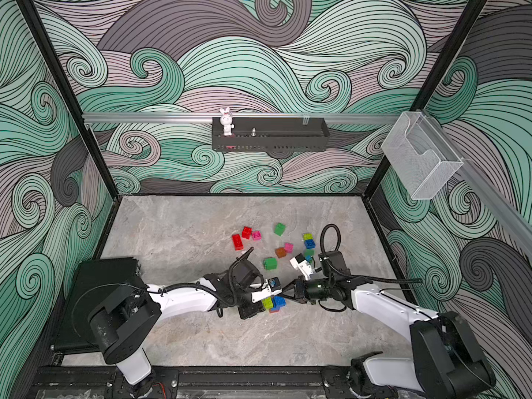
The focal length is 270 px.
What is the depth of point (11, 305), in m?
0.69
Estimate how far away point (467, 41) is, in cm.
76.6
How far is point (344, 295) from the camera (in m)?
0.65
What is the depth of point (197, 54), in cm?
83.0
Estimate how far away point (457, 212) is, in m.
0.80
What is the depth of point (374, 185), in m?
1.21
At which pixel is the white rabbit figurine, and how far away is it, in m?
(226, 118), 0.906 m
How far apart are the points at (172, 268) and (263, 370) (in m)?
0.46
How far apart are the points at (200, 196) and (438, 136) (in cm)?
89.2
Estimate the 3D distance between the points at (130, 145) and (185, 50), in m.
0.44
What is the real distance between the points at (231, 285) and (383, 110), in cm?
84.2
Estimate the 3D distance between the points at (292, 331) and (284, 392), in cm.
17.0
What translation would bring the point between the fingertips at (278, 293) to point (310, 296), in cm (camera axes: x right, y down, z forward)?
7.8, -1.1, -7.2
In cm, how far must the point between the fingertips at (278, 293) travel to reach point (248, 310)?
12.8
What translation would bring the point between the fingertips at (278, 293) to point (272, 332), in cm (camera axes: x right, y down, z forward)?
-1.7, 12.7, 0.9
